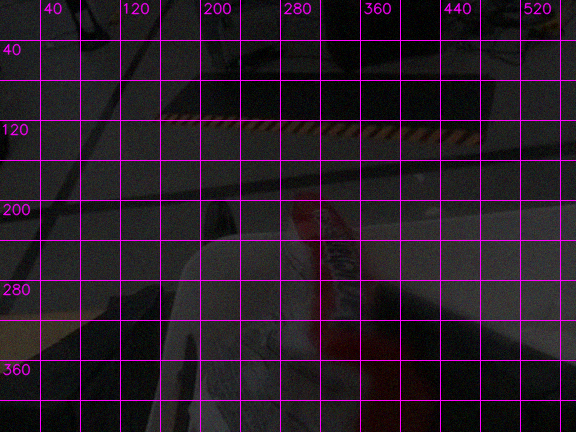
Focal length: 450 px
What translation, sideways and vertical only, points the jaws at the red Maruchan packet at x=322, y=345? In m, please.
0.009 meters to the right and 0.002 meters down
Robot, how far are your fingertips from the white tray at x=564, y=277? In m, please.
About 0.148 meters
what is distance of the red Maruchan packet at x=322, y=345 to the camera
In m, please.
About 0.098 meters
